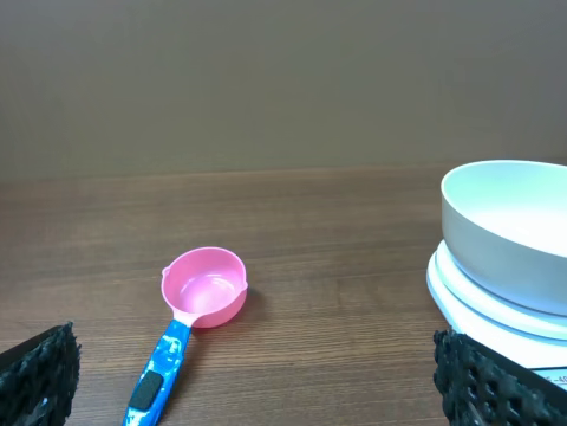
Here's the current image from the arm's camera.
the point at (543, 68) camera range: 585 millimeters
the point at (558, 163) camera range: 638 millimeters
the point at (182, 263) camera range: 346 millimeters
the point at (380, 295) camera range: 364 millimeters
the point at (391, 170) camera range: 616 millimeters
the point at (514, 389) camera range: 71 millimeters
